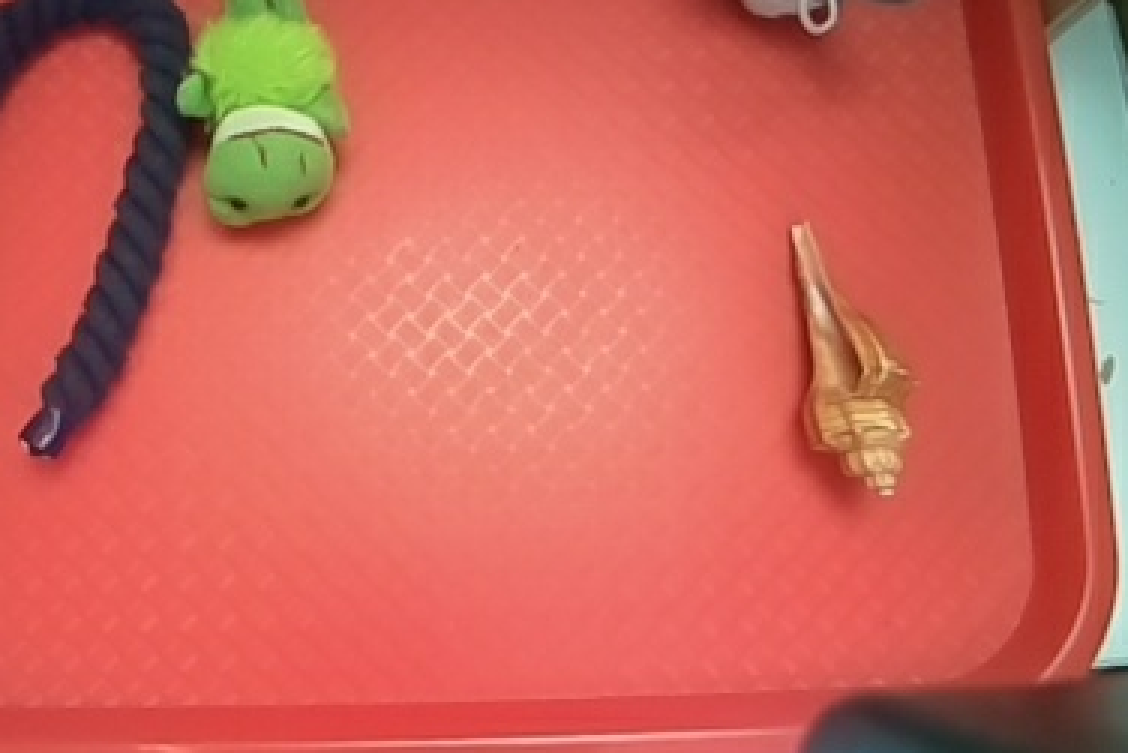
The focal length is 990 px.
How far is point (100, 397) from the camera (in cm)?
29.7
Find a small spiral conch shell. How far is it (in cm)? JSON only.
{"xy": [850, 373], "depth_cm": 29.1}
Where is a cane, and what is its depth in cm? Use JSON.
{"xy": [142, 217], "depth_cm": 30.2}
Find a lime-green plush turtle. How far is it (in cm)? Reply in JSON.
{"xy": [265, 133], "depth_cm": 29.3}
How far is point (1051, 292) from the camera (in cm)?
29.6
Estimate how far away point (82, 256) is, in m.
0.309
